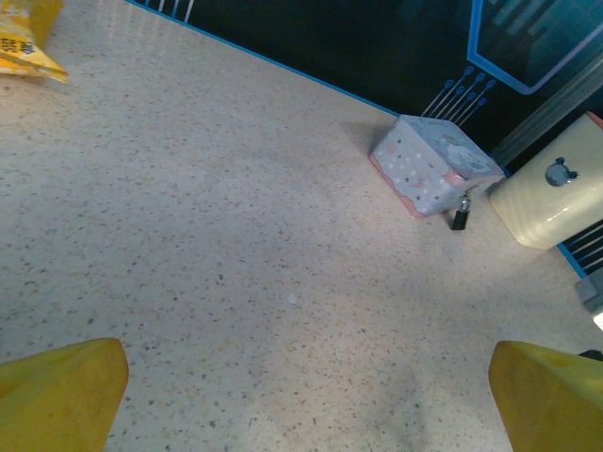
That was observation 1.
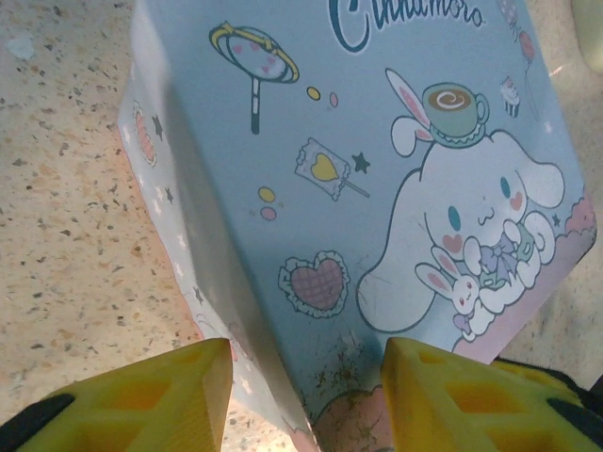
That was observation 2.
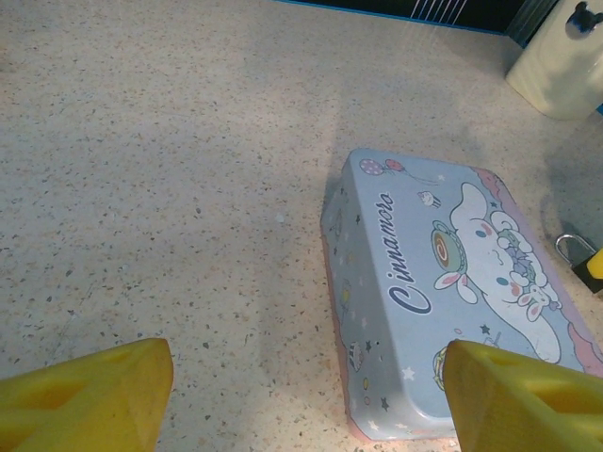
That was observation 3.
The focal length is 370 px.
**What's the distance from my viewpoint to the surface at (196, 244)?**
Around 0.263 m

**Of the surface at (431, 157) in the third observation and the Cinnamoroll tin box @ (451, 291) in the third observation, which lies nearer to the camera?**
The Cinnamoroll tin box @ (451, 291) in the third observation

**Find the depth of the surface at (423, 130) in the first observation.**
Around 0.502 m

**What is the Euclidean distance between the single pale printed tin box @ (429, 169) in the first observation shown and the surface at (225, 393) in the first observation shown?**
Around 0.370 m

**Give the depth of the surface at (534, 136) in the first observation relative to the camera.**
Around 0.848 m

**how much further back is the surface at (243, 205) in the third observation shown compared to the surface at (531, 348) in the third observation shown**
Around 0.106 m

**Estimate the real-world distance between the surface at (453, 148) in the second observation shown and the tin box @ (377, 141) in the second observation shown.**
Around 0.034 m

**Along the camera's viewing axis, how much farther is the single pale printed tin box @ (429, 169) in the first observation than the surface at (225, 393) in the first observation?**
Around 0.240 m

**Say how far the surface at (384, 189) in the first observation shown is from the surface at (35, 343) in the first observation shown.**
Around 0.421 m

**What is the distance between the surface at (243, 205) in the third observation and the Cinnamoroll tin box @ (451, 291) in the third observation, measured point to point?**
Around 0.169 m

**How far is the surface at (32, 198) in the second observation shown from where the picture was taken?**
Around 0.120 m

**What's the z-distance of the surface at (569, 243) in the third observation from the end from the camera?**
Around 0.769 m

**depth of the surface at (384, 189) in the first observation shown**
Around 0.509 m

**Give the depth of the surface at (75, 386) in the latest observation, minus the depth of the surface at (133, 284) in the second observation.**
-0.062 m

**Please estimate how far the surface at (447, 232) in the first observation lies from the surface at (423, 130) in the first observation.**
Around 0.148 m

